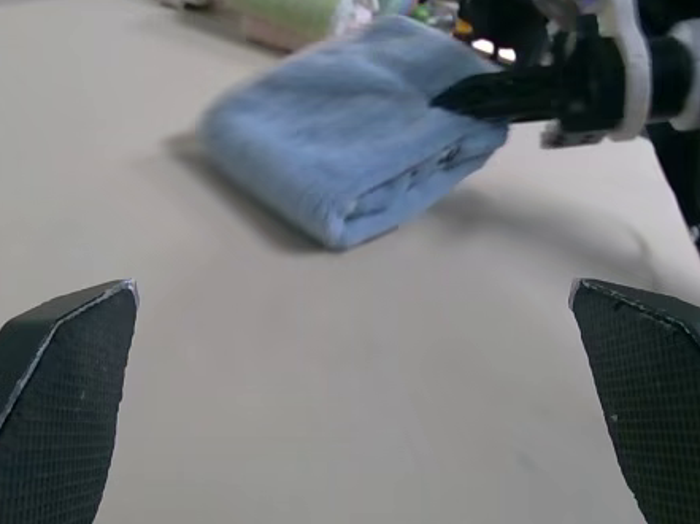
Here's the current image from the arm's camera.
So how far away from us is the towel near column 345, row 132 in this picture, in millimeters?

335 millimeters

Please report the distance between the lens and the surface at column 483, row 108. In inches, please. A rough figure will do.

14 inches

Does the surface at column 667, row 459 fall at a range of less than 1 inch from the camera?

no

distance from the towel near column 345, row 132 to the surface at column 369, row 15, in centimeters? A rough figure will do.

34 centimeters

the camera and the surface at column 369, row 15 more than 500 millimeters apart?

yes

